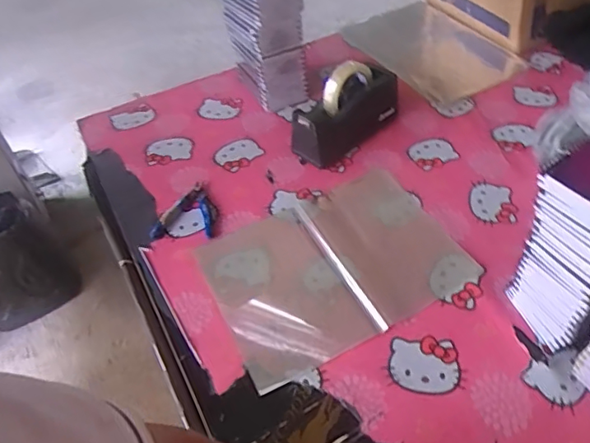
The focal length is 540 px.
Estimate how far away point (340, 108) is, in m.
0.86
